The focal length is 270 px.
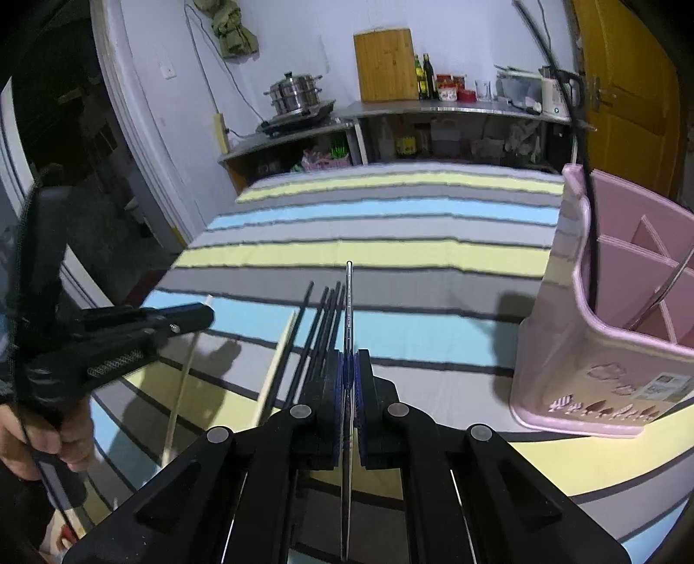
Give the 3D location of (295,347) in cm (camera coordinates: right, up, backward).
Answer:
(-4.4, -5.0, -23.1)

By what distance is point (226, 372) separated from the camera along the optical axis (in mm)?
227

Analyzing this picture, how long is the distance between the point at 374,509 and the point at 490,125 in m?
1.60

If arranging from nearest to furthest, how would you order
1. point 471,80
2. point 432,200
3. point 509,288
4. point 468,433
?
point 468,433 < point 509,288 < point 432,200 < point 471,80

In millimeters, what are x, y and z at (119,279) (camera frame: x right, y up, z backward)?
(-2340, 123, -2039)

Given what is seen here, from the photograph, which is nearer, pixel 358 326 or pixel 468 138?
pixel 358 326

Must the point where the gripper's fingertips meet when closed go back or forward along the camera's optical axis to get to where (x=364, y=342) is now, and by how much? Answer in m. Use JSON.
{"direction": "forward", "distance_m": 0.089}

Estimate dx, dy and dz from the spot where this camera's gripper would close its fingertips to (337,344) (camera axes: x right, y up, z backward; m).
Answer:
(-0.008, -0.009, -0.094)

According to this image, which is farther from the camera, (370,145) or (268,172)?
(268,172)

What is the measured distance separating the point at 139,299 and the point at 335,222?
6.820ft

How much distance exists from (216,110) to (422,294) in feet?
4.78

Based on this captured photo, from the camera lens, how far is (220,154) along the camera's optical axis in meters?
1.18

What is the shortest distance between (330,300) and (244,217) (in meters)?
0.29

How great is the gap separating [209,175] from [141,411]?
128.2 centimetres

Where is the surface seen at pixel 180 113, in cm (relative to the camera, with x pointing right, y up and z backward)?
(-78.0, 84.4, -87.3)

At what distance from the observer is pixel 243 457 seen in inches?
2.40

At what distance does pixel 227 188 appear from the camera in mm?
1288

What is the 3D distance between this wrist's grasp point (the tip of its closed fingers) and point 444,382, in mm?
91

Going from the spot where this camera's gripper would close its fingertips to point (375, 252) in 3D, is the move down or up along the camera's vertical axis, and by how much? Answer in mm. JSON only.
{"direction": "up", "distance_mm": 79}

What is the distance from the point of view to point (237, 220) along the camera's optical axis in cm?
45.1

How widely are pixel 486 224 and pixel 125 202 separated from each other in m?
3.36

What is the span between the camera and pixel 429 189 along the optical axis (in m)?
0.38

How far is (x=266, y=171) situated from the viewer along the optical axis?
133.1cm

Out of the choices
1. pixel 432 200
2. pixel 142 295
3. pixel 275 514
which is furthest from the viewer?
pixel 142 295

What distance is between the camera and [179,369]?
24.0cm

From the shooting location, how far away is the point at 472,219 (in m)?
0.30

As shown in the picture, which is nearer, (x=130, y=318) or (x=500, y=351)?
(x=130, y=318)
